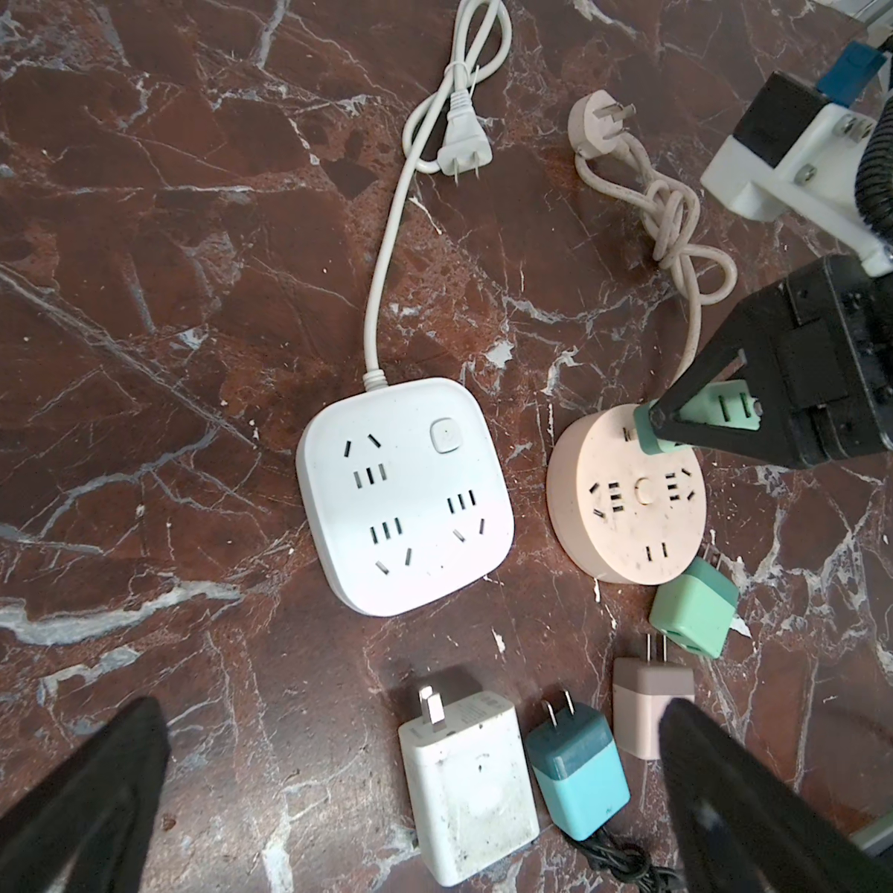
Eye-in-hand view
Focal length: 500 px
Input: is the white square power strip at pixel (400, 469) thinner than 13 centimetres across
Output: Yes.
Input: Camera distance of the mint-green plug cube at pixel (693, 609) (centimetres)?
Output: 30
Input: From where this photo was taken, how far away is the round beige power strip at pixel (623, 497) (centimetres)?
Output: 29
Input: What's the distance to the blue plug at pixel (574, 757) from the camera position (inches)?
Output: 10
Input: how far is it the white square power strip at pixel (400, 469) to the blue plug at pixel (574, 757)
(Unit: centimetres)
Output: 16
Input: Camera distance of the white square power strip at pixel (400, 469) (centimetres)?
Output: 24
